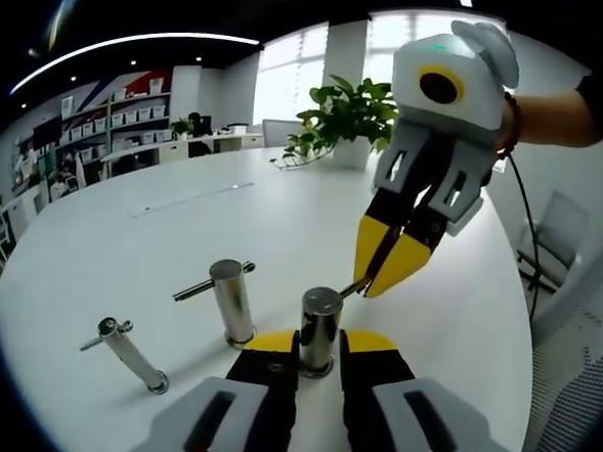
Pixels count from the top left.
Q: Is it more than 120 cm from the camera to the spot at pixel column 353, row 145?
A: no
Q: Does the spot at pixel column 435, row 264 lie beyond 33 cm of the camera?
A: no
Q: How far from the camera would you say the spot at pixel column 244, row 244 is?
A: Around 25.7 cm.
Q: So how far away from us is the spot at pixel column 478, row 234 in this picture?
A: Around 33.4 cm.
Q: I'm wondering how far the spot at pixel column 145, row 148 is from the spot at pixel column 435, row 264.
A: The distance is about 322.2 cm.
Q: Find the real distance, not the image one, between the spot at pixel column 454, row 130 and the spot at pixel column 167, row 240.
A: About 32.4 cm.
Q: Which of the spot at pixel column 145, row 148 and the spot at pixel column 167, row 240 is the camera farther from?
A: The spot at pixel column 145, row 148 is more distant.
